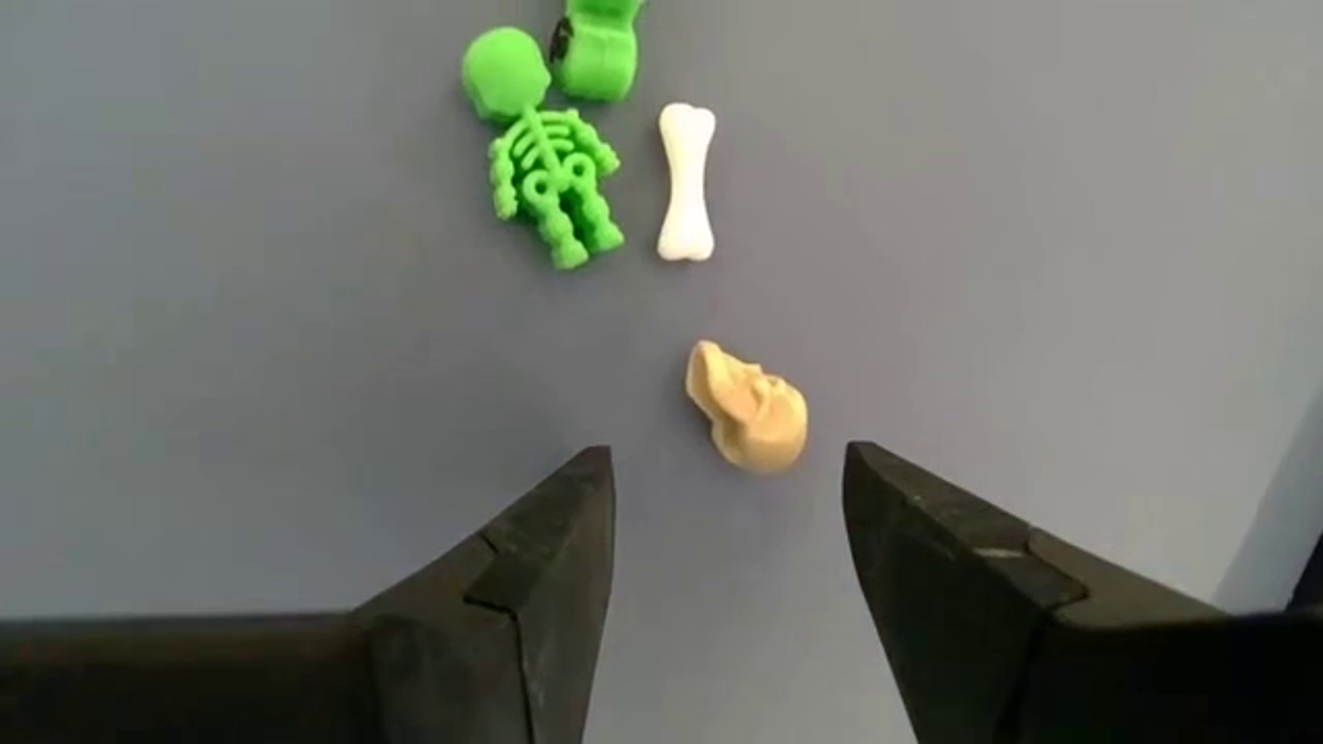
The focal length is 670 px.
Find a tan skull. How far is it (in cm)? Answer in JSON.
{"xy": [747, 406], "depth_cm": 11.0}
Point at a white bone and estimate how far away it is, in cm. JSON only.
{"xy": [687, 180], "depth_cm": 10.9}
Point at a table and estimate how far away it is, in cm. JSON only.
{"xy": [251, 329], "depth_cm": 9.6}
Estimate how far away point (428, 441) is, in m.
0.10
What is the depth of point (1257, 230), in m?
0.16
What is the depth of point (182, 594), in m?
0.10
